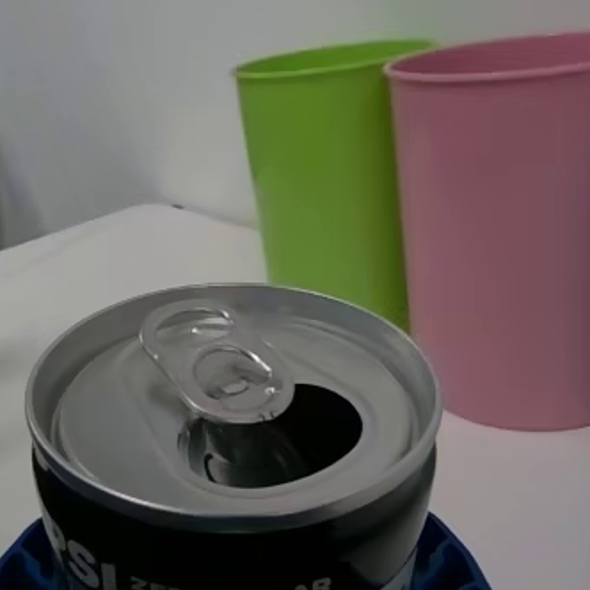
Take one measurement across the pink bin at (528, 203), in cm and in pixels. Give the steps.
Actual size: about 26.5 cm
Opposite edges: (525, 38), (525, 429)
Size in pixels = 429 - 38 = 391 px
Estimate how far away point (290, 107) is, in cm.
49.8
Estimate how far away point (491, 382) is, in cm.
43.1
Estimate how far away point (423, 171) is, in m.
0.410
